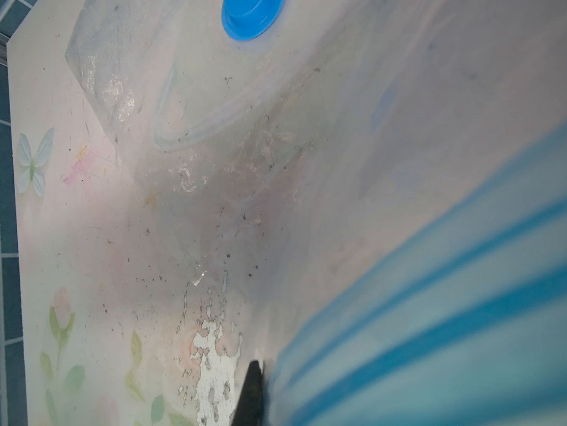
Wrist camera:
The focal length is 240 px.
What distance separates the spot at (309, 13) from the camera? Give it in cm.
Around 16.7 cm
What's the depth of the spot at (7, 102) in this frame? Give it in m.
Around 0.373 m
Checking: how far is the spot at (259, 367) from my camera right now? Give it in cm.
Around 16.0 cm
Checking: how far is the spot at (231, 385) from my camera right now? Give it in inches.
Around 6.6 in
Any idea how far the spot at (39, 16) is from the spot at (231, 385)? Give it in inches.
Around 20.0 in
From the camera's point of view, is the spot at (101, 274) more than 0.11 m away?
Yes
